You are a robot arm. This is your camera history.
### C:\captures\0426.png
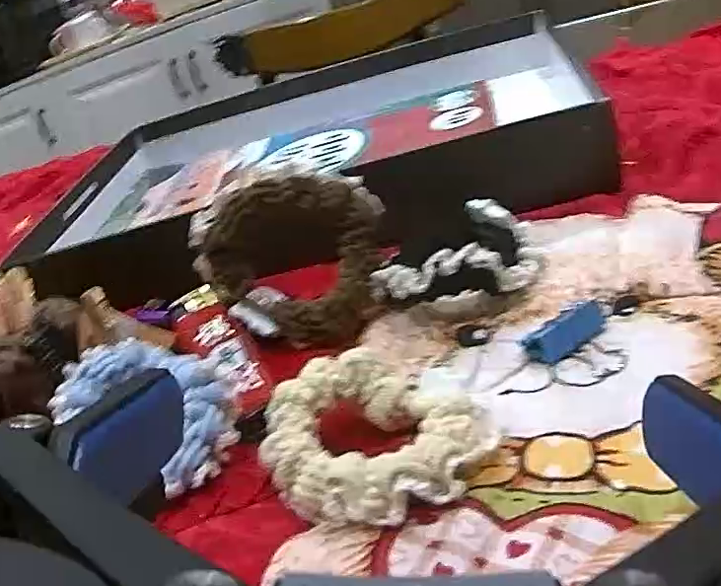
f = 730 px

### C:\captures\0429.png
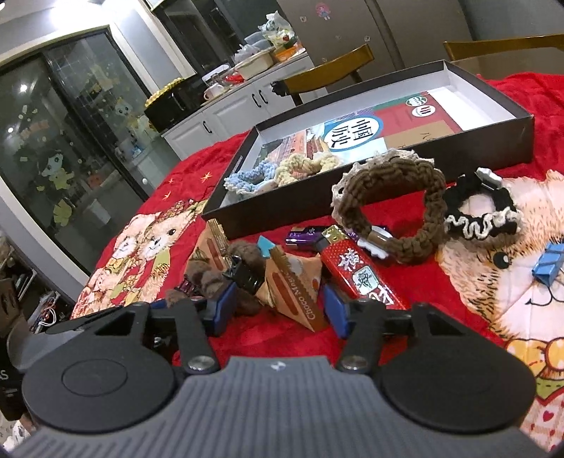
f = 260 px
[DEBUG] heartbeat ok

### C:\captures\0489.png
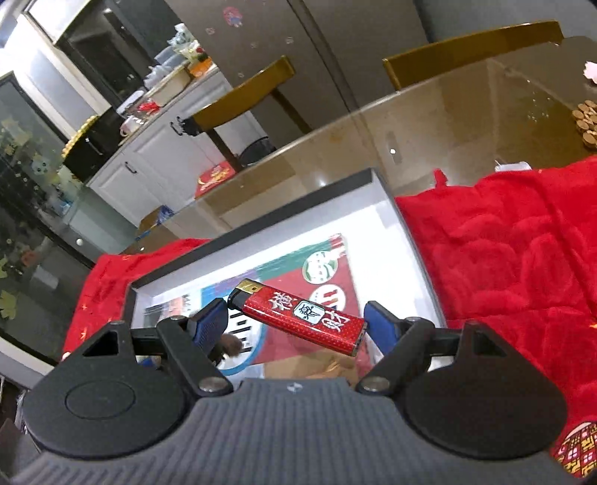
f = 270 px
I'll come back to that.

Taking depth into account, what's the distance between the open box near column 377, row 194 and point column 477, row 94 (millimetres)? 242 millimetres
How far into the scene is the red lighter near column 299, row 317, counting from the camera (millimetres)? 133 millimetres
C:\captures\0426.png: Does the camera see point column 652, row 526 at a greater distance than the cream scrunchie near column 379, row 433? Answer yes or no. No
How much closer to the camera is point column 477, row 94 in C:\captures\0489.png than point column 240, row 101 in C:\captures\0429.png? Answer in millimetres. 1463 millimetres
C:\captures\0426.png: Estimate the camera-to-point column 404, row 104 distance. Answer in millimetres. 486 millimetres
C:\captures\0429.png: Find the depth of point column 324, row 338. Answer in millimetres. 148 millimetres
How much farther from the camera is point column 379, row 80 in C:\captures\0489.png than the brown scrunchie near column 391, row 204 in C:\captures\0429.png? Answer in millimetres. 925 millimetres
